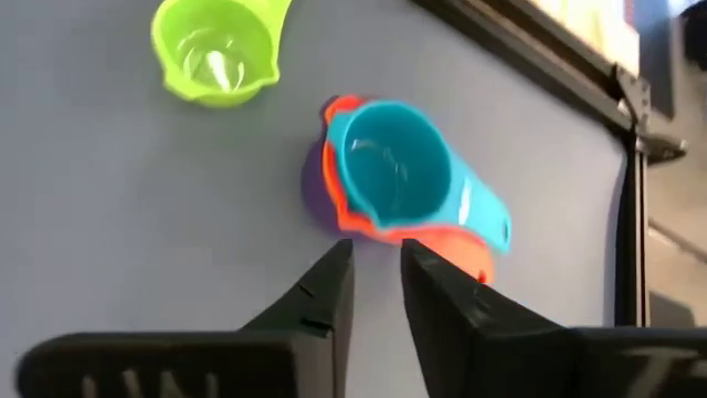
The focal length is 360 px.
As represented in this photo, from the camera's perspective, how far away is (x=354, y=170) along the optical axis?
219mm

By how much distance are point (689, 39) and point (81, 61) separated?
3608 millimetres

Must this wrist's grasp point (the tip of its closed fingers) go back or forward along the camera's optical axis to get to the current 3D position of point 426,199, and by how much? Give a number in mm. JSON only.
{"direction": "forward", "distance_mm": 102}

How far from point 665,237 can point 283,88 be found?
2408 millimetres

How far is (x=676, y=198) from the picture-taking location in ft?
6.67

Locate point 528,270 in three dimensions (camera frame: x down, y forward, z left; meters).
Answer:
(0.061, 0.304, -0.151)

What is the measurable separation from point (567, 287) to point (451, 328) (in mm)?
310

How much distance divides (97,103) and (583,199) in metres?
0.40

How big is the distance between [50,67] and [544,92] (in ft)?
1.30

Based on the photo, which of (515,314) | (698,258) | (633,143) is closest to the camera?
(515,314)

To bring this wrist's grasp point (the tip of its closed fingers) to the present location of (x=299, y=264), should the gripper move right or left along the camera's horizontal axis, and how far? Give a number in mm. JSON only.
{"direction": "left", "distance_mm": 42}

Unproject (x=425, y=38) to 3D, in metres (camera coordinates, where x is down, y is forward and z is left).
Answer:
(-0.138, 0.310, -0.065)

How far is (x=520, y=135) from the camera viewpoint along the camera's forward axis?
1.095 feet

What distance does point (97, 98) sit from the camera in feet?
0.65

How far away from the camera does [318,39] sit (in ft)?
0.87

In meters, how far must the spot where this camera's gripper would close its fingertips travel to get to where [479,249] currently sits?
0.13

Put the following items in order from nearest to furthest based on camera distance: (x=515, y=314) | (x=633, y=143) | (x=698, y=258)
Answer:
(x=515, y=314) → (x=633, y=143) → (x=698, y=258)

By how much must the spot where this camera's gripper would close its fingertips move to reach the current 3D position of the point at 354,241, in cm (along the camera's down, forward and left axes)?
(1.1, 13.4, 0.8)

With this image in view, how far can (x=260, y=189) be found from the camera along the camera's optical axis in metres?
0.22

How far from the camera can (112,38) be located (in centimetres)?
20.6

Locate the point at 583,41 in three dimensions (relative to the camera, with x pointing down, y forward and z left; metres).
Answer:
(-0.168, 0.383, -0.251)

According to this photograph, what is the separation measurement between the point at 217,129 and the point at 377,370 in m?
0.18

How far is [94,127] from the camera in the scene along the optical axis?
0.634 feet

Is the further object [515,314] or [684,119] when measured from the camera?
[684,119]

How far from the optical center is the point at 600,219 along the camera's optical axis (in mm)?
356

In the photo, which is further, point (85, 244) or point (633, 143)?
point (633, 143)

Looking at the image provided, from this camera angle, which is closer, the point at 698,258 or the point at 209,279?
the point at 209,279
